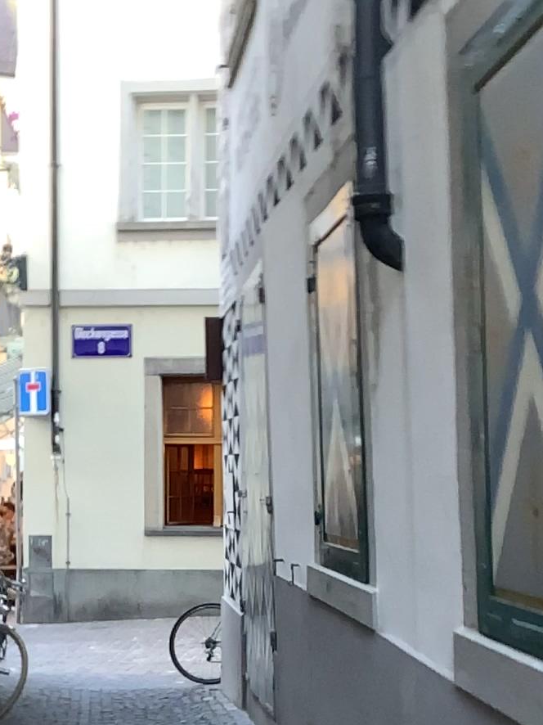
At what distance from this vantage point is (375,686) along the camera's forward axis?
4.51m

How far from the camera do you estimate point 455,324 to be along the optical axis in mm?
3600

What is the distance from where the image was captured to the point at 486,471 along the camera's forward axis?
3.34 meters

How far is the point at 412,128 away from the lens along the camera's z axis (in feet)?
13.0

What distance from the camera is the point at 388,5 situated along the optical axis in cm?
411

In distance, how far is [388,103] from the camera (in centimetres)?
422

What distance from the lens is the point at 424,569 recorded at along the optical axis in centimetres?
396
